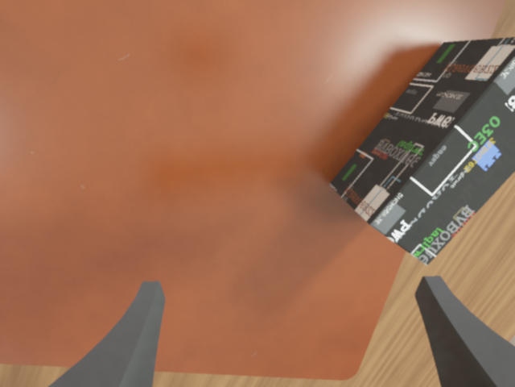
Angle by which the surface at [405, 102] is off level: 90°
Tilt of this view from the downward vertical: 22°
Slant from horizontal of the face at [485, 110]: 0°
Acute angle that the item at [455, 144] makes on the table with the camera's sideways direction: 53°
